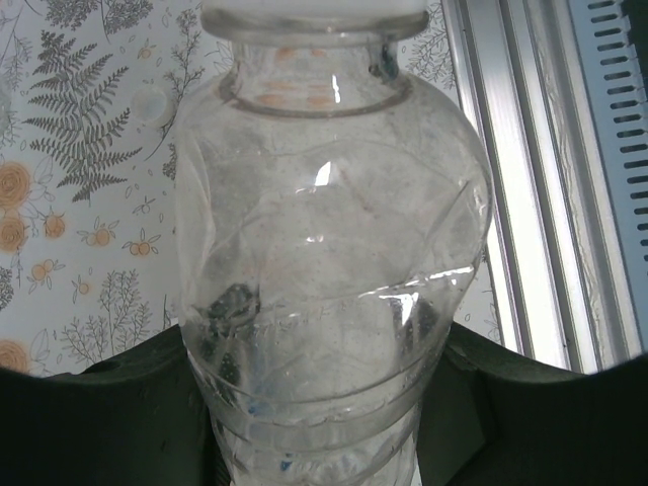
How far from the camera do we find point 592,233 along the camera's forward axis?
10.86 inches

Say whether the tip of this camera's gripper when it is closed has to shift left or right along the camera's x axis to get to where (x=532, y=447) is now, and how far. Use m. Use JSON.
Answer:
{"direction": "right", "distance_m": 0.028}

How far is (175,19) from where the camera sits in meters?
0.328

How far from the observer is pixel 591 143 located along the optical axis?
0.926 ft

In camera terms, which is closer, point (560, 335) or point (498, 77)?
point (560, 335)

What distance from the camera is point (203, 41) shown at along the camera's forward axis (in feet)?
1.062

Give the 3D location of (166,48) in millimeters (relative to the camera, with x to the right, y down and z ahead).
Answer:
(-128, -163, 326)

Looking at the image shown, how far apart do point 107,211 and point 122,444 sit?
298 millimetres

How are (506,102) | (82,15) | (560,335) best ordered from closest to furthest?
(560,335) → (506,102) → (82,15)

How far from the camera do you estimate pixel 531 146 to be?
0.287 m

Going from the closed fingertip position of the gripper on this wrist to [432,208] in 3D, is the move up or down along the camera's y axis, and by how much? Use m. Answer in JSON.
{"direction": "up", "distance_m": 0.045}

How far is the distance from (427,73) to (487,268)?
153 mm

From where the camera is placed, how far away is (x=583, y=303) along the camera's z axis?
27.2cm

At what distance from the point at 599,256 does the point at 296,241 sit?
0.215 metres

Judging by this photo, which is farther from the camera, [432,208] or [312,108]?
[312,108]

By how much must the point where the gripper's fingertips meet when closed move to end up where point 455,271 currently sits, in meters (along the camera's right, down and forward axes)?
(0.098, 0.002, 0.141)

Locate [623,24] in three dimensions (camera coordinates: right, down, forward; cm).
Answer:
(22.2, -16.0, 28.8)

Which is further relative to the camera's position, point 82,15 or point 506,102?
point 82,15

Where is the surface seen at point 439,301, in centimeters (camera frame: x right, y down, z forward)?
(8.7, 4.2, 28.7)

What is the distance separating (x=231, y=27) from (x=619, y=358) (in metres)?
0.381

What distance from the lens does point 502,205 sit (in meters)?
0.285

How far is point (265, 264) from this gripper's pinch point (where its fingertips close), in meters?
0.157

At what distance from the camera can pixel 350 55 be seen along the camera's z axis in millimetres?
320

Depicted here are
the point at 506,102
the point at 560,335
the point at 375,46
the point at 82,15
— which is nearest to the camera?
the point at 560,335

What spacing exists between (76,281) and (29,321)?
50 mm

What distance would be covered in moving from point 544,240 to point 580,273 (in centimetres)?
3.3

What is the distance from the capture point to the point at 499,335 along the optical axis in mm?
276
